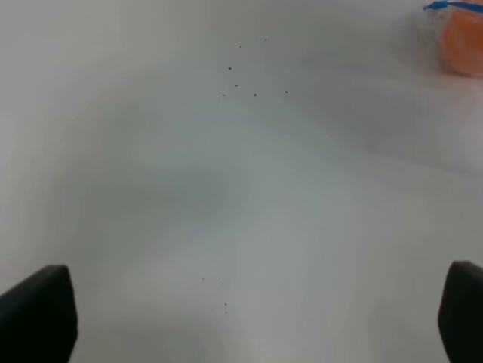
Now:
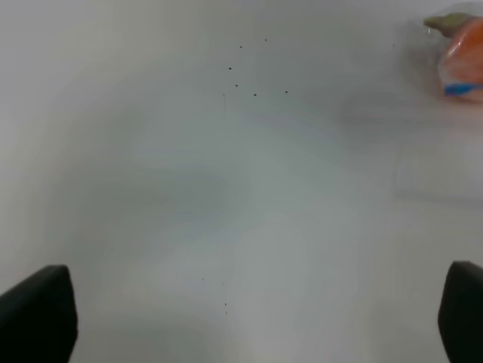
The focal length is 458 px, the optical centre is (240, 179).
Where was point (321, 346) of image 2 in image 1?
[320, 346]
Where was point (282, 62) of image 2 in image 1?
[282, 62]
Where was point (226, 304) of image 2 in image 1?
[225, 304]
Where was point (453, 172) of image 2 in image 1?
[452, 173]
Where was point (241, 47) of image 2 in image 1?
[240, 47]
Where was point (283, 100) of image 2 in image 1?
[282, 101]
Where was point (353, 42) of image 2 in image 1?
[353, 43]
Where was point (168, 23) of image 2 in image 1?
[168, 23]
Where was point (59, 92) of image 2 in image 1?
[59, 92]
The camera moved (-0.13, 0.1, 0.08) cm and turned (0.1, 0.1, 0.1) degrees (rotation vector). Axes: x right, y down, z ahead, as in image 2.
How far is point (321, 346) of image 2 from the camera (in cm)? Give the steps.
Same point in image 1: (320, 346)
Lens distortion: small
Corrected for the turn = (320, 346) rotated by (-0.1, -0.1, -0.1) degrees = (320, 347)
Shift in x = 320 - 321 = -1 px, too small to triangulate
Depth: about 34.2 cm
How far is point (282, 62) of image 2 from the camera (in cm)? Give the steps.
Same point in image 1: (282, 62)
Lens distortion: small
Corrected for the turn = (282, 62) rotated by (-0.1, -0.1, -0.1) degrees = (281, 63)
Shift in x = 281 - 282 = -1 px, too small to triangulate
Depth: about 50.3 cm
